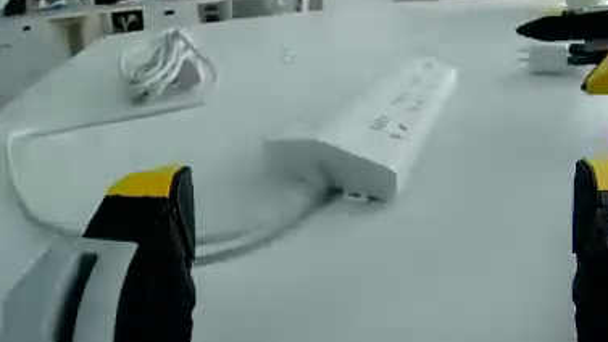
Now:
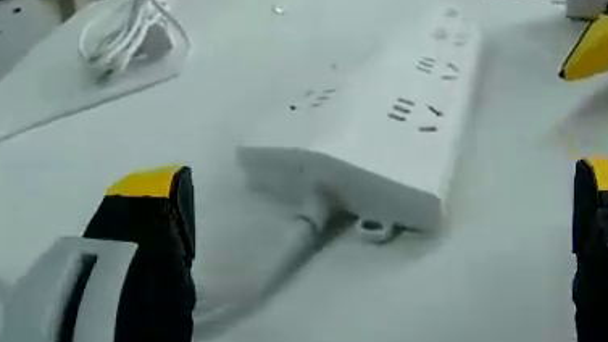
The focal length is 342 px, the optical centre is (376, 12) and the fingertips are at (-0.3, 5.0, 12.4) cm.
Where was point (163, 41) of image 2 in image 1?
[194, 74]
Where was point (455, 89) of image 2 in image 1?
[430, 114]
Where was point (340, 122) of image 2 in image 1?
[342, 127]
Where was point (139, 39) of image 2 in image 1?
[175, 70]
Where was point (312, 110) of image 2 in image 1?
[316, 122]
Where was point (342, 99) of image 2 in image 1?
[342, 116]
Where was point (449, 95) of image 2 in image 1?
[424, 118]
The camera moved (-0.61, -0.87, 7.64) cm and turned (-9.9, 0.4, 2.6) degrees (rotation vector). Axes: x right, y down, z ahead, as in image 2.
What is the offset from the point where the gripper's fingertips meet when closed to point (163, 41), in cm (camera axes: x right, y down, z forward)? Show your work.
Match in image 1: (194, 74)
Lens distortion: too large to triangulate
Depth by eye: about 28.6 cm
Right of the camera: about -20.7 cm
Down from the camera: about 2.8 cm
From the fingertips = (right, down, depth) - fingertips = (-20.7, 2.8, 28.6) - (-0.3, 5.0, 12.4) = (-20.4, -2.2, 16.2) cm
If I closed now, would that point be between the fingertips? no
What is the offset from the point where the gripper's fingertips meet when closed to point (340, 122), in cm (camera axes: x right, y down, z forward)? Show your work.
Match in image 1: (342, 127)
Lens distortion: small
Corrected for the turn = (342, 127) rotated by (9.9, -0.4, -2.6) degrees = (345, 66)
Parallax in y = 66 - 122 = -56 px
Pixels from centre = 66 - 12 = 54 px
Depth = (focal length * move down - pixels from centre * move ahead) / parallax = (342 * (-0.87) - 54 * 7.64) / (-56) = (-297.54 - 412.56) / (-56) = -710.1 / (-56) = 12.7 cm
Right of the camera: about -1.4 cm
Down from the camera: about 4.3 cm
From the fingertips = (right, down, depth) - fingertips = (-1.4, 4.3, 12.7) - (-0.3, 5.0, 12.4) = (-1.1, -0.7, 0.3) cm
If I closed now, would that point be between the fingertips? yes
